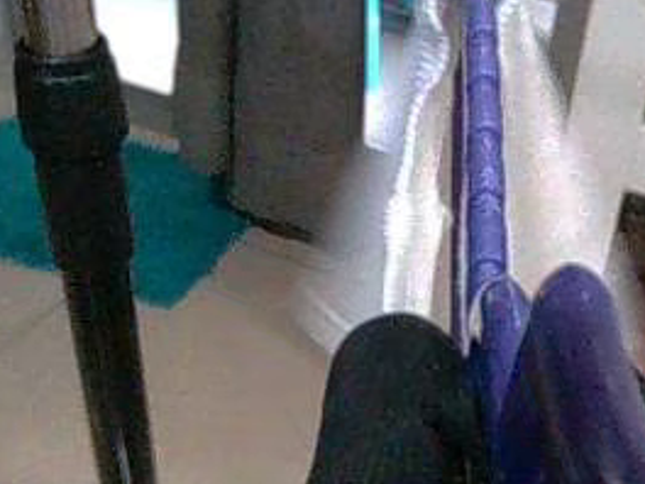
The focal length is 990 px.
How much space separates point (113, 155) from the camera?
1.092 ft

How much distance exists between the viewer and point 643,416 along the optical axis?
0.069 m

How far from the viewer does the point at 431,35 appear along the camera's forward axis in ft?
0.546

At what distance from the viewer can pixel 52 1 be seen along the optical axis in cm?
29.8

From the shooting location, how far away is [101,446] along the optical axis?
0.401 meters

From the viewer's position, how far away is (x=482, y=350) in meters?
0.094

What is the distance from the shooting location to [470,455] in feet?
0.243
